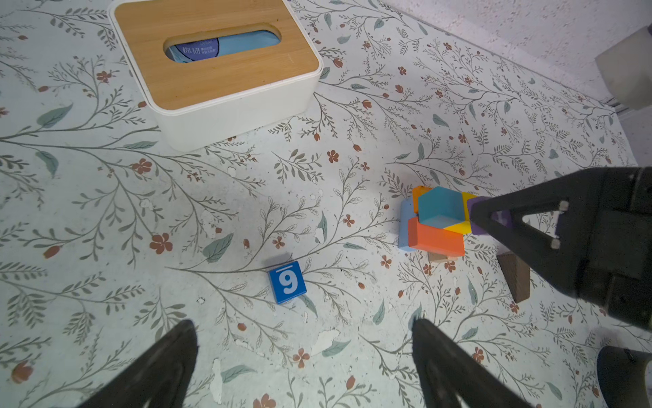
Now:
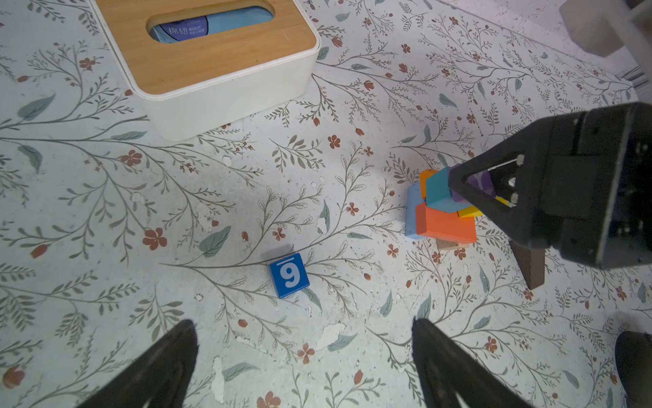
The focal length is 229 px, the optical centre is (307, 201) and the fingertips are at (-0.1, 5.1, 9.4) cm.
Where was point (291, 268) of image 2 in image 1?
[290, 275]
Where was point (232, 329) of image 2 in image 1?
[231, 332]
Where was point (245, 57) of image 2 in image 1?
[252, 77]
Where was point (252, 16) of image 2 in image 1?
[260, 39]
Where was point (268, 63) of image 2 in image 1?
[274, 83]
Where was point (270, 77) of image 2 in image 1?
[275, 96]
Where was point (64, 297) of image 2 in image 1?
[73, 296]
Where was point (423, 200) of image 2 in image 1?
[415, 214]
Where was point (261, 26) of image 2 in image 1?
[269, 49]
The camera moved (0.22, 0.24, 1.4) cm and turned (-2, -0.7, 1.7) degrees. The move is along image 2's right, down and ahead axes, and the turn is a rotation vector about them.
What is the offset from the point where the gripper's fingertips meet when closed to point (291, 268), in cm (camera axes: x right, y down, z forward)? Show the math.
Match in image 1: (290, 275)
Lens distortion: small
Without the rotation = (290, 275) rotated by (2, 0.7, -1.7) degrees = (295, 267)
Shift in x = 295 - 291 = 4 px, too small to triangulate
Estimated depth ≈ 20.9 cm
Right of the camera ≈ -1.4 cm
Down from the camera ≈ 5.7 cm
From the fingertips = (right, down, depth) - fingertips = (-1.4, 5.7, 20.9) - (-0.1, 5.1, 9.4) = (-1.3, 0.6, 11.5) cm
Between the fingers? no
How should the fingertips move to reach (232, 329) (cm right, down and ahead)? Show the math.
Match in image 1: (231, 332)
Lens distortion: small
Without the rotation = (231, 332) rotated by (2, 0.7, -1.7) degrees = (239, 323)
Shift in x = 239 - 232 = 7 px, too small to triangulate
Estimated depth ≈ 19.7 cm
Right of the camera ≈ -6.4 cm
Down from the camera ≈ 10.3 cm
From the fingertips = (right, down, depth) - fingertips = (-6.4, 10.3, 19.7) - (-0.1, 5.1, 9.4) = (-6.3, 5.2, 10.3) cm
Between the fingers? no
